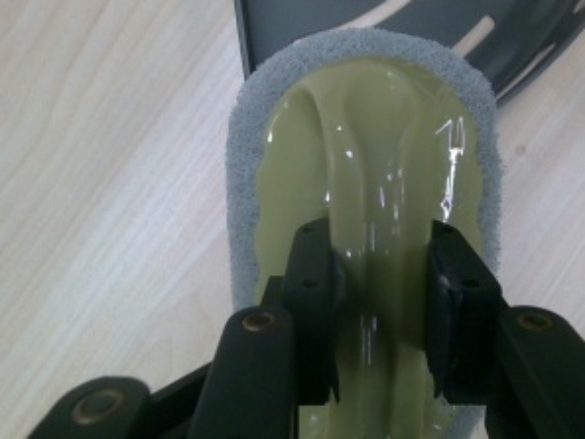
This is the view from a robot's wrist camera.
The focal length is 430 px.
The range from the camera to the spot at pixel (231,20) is 221 millimetres.
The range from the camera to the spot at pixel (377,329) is 91 millimetres.
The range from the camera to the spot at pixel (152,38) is 222 millimetres.
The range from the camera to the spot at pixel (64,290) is 236 millimetres.
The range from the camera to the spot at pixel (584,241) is 236 millimetres.
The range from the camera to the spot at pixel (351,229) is 91 millimetres.
